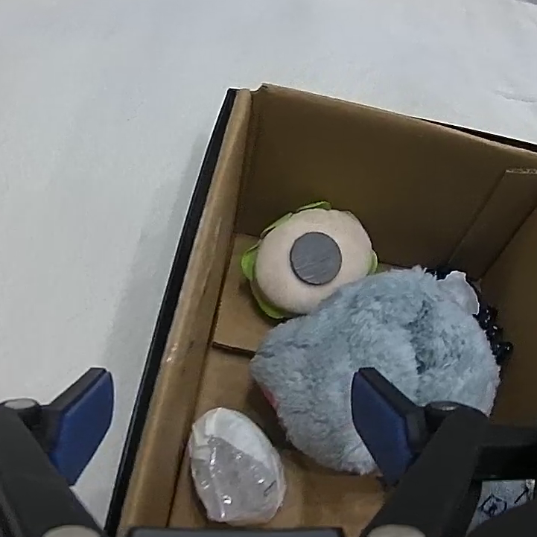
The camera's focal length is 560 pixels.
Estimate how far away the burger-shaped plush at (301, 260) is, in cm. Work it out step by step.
Actual span ≈ 5.9 cm
Edge pixels: (253, 292), (360, 223)
Span in the image = √((360 − 253)² + (292 − 223)²) = 127 px
Distance = focal length × actual span / span in the image = 560 × 5.9 / 127 = 26.0 cm
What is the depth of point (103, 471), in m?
0.22
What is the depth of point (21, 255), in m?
0.29
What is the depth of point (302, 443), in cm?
19.0
